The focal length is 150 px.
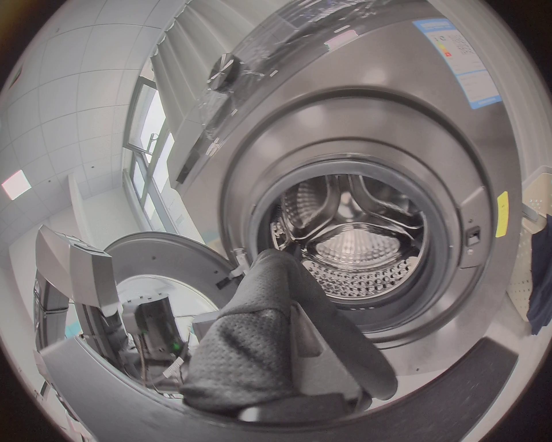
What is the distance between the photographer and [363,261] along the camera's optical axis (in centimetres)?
45.5

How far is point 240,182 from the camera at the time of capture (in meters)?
0.23

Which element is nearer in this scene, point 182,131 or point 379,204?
point 182,131

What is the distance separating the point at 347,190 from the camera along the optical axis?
1.338 ft

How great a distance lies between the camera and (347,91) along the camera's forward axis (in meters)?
0.11

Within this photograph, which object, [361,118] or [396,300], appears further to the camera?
[396,300]

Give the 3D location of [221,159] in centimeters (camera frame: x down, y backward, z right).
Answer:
(-9.7, -21.8, -8.6)

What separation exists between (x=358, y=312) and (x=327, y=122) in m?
0.35

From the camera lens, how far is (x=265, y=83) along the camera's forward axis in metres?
0.14

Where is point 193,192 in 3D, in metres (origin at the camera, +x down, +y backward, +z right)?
(-0.061, -0.295, -0.181)

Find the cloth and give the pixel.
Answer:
(247,345)

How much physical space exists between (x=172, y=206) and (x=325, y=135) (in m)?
2.53

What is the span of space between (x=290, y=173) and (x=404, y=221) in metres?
0.41

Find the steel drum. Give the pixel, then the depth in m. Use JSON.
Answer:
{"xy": [350, 242], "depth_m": 0.476}

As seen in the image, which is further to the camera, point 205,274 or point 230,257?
point 230,257

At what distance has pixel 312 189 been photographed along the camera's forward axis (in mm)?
476

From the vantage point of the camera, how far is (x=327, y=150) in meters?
0.15

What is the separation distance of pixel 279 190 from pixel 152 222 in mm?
3448

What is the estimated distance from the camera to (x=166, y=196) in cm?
202.1
